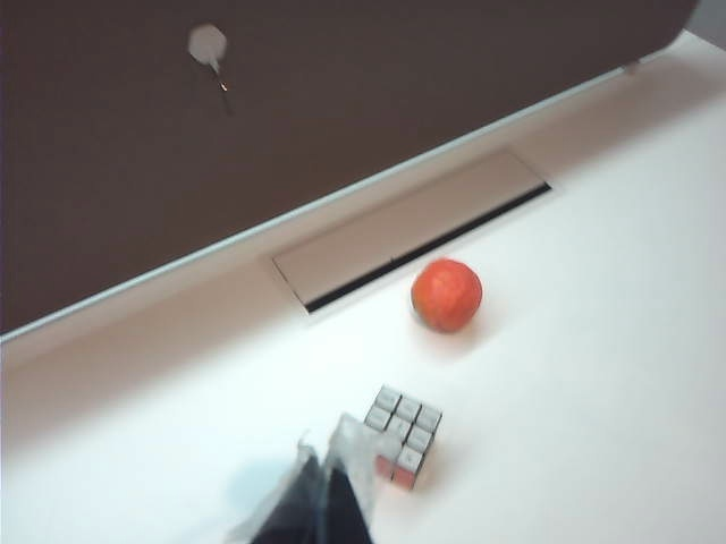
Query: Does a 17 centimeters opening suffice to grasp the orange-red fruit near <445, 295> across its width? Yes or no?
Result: Yes
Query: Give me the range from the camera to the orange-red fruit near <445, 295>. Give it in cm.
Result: 50 centimeters
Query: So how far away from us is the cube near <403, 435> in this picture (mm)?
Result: 422 millimeters
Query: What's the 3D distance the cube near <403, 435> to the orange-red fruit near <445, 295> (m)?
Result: 0.14 meters
